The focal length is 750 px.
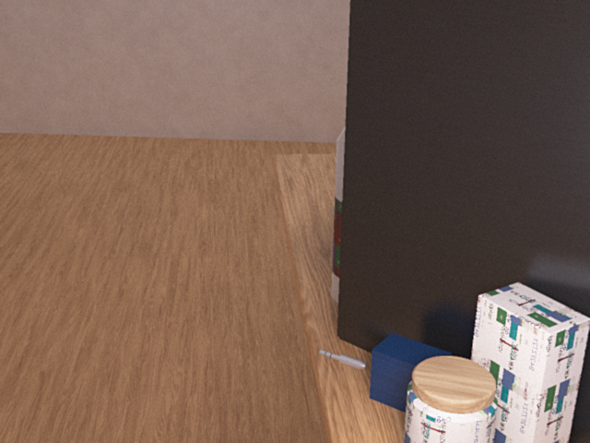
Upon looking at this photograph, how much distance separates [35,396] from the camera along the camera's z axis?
1979mm

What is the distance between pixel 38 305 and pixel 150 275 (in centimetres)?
40.1

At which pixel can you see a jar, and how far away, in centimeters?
(450,402), 67.3 centimeters

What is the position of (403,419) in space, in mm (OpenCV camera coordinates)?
(120, 219, 827)

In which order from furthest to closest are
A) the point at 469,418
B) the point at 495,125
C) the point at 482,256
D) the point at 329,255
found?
the point at 329,255 > the point at 482,256 > the point at 495,125 > the point at 469,418

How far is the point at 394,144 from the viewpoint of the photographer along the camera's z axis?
0.84m

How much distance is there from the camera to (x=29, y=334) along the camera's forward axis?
89.42 inches

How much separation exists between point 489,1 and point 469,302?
321mm

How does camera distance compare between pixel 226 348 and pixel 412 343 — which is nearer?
pixel 412 343

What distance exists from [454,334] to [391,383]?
0.305 ft

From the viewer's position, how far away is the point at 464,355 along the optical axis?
85.4 centimetres

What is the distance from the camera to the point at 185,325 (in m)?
2.33

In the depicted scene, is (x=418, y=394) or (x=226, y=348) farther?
(x=226, y=348)

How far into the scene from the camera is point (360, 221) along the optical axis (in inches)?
35.57

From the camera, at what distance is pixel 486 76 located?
742 millimetres

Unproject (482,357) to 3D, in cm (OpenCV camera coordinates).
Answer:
(19.0, 13.7, 75.5)

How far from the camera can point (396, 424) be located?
81.9cm

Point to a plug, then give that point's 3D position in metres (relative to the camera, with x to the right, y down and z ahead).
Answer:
(346,360), at (0.063, 0.171, 0.920)

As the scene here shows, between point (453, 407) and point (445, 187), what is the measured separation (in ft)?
0.81
